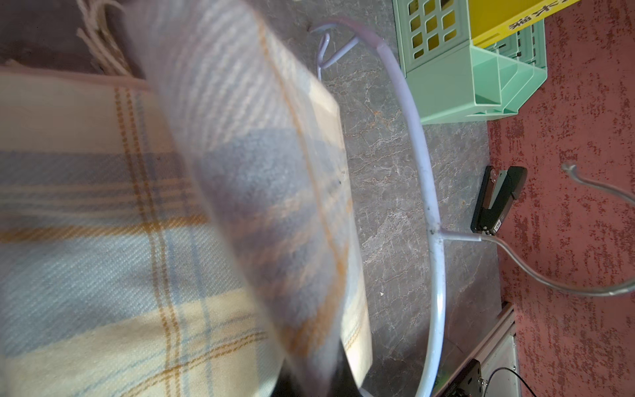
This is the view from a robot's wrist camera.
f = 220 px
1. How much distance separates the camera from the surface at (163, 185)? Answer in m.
~0.125 m
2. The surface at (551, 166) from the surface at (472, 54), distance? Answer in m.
~0.363 m
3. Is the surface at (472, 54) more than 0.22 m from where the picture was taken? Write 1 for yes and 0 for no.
1
